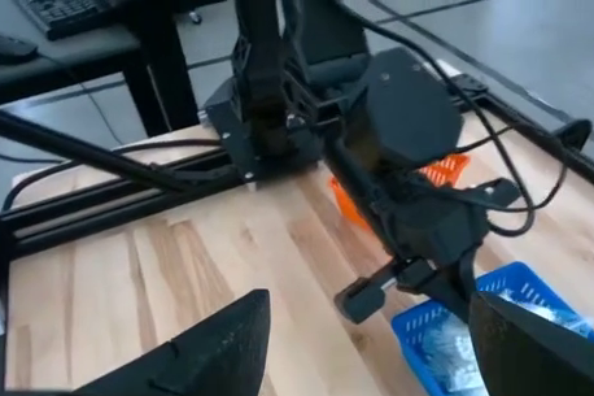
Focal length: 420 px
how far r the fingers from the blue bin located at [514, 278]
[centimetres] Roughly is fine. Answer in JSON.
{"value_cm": 35}
